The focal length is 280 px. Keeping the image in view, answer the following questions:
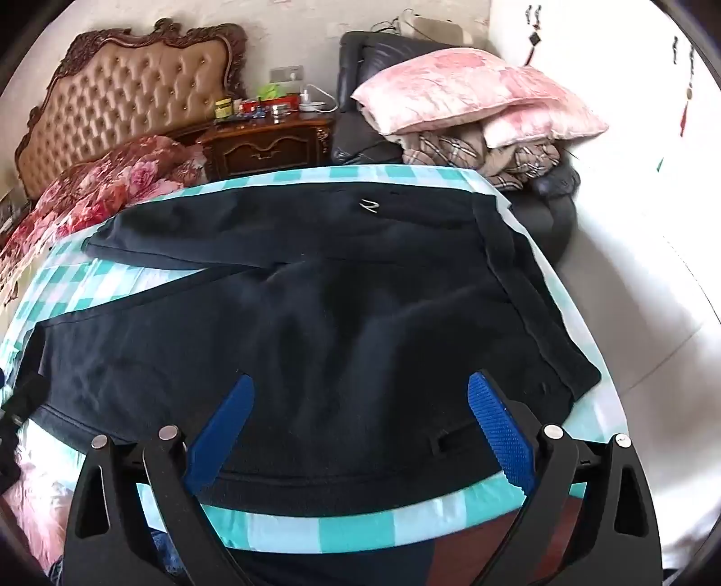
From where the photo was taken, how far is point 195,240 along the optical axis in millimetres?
274

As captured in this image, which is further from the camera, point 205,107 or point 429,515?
point 205,107

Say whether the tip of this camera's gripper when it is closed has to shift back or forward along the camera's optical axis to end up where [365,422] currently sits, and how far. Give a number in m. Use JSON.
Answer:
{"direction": "forward", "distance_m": 0.061}

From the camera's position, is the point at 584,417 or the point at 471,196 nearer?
the point at 584,417

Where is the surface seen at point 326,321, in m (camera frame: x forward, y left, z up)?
(0.235, 0.031, -0.019)

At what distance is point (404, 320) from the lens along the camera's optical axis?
0.234 m

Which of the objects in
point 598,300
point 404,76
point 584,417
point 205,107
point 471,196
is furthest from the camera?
point 205,107

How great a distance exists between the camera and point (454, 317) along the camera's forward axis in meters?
0.239

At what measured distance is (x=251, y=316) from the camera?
233 millimetres

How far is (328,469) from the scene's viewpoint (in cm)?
17.0

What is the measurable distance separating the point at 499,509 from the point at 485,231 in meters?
0.293

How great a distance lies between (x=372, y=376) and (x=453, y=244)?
0.171 metres

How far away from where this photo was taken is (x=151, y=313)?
22.5 cm

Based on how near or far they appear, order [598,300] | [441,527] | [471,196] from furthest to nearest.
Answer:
[598,300] → [471,196] → [441,527]

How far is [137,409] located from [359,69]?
4.172 feet

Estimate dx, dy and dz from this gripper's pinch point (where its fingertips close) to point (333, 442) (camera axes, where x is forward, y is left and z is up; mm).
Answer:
(52, 22, -67)

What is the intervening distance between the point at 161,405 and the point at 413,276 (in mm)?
261

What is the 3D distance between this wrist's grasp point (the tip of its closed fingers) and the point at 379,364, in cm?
8.7

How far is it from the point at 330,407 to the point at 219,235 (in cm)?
22.1

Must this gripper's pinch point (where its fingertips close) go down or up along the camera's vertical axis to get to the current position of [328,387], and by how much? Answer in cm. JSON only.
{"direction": "down", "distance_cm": 3.1}

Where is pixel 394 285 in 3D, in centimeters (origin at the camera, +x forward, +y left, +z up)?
(25.7, -2.9, 1.3)

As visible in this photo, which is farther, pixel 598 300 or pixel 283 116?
pixel 283 116

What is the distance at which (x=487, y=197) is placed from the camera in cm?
35.3

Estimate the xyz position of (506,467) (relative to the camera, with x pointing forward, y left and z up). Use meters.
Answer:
(0.069, -0.047, -0.054)

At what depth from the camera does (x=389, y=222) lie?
0.298m

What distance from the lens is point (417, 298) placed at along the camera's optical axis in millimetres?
248

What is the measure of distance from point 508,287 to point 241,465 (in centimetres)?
29.1
